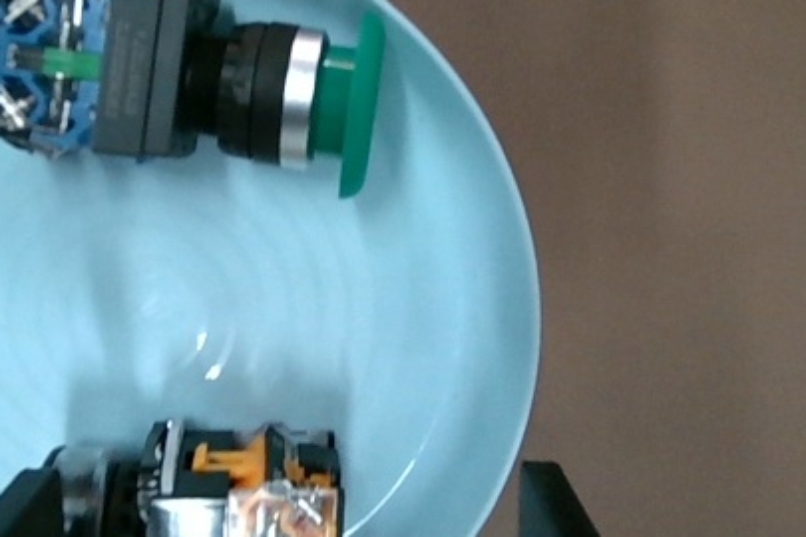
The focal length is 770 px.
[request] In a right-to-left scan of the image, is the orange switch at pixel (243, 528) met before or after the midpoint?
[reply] after
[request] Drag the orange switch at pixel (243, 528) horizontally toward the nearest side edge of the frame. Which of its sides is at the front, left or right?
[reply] left
